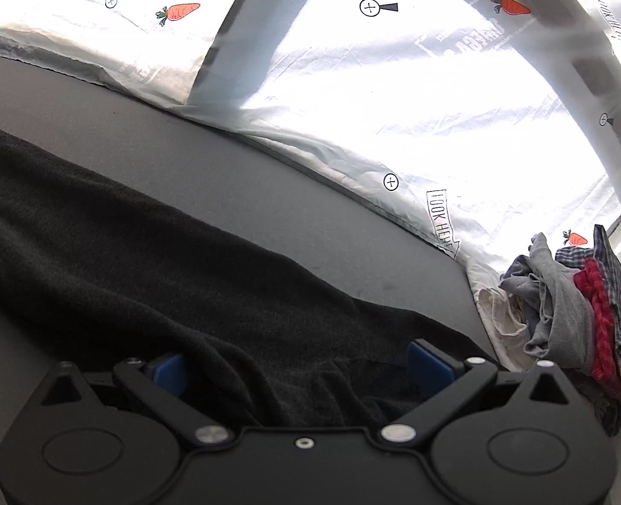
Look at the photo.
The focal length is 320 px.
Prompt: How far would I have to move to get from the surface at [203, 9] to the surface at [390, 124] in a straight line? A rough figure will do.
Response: That's roughly 13 in.

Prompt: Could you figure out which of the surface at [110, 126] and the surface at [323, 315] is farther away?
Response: The surface at [110, 126], by depth.

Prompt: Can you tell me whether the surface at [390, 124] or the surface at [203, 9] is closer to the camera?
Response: The surface at [203, 9] is the nearer one.

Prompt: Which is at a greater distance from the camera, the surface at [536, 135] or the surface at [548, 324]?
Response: Farther: the surface at [536, 135]

